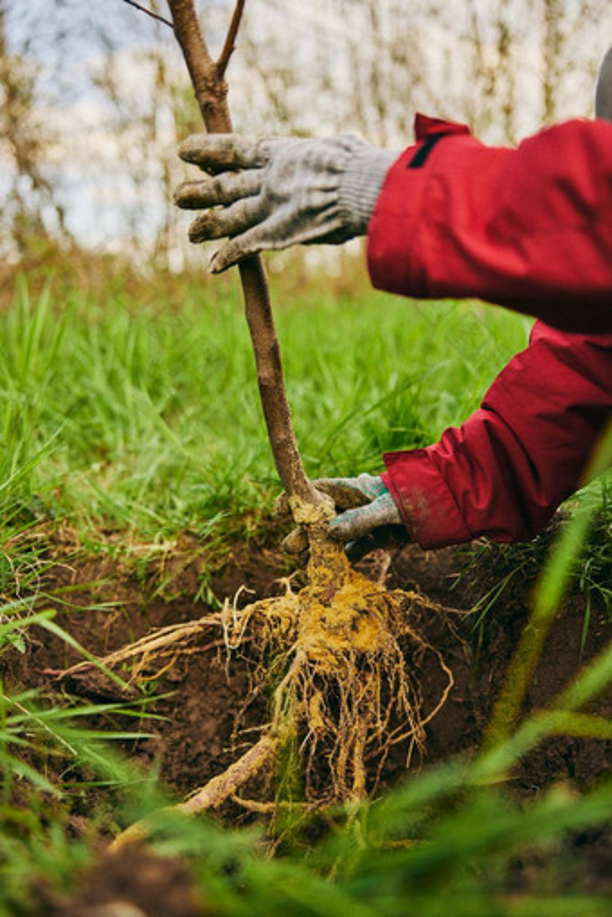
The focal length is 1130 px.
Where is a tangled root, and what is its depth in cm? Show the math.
Location: (319, 680)
Endpoints: (121, 845), (398, 590)
Size in the image = sqrt((398 - 121)**2 + (845 - 590)**2) = 377 px
True size ~ 36.4 cm
Depth = focal length * true size / size in the image = 1130 * 36.4 / 377 = 109.1 cm
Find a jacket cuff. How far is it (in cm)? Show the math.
Location: (423, 500)
Endpoints: (395, 452), (450, 543)
Size in the image = sqrt((450 - 395)**2 + (543 - 452)**2) = 106 px
True size ~ 10.1 cm
Depth = focal length * true size / size in the image = 1130 * 10.1 / 106 = 107.7 cm
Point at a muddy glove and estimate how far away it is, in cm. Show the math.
Location: (279, 191)
Endpoints: (175, 200), (382, 182)
Size in the image = sqrt((382 - 175)**2 + (200 - 182)**2) = 208 px
True size ~ 16.7 cm
Depth = focal length * true size / size in the image = 1130 * 16.7 / 208 = 90.7 cm
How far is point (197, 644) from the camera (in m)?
1.181
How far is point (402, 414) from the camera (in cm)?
136.3
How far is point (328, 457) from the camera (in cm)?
133.8
